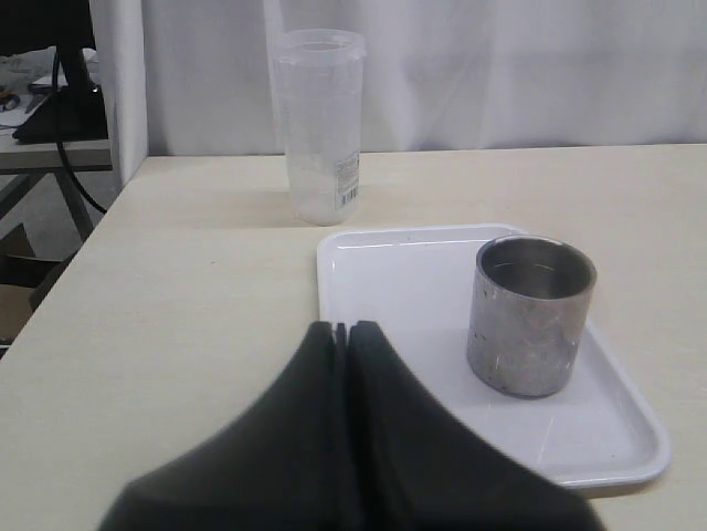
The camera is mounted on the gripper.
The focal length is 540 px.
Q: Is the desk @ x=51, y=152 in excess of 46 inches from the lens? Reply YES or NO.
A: NO
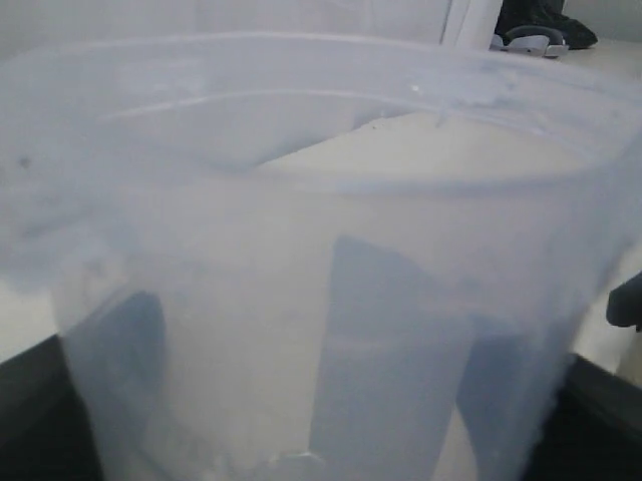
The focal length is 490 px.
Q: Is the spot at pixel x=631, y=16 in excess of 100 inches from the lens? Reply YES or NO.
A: NO
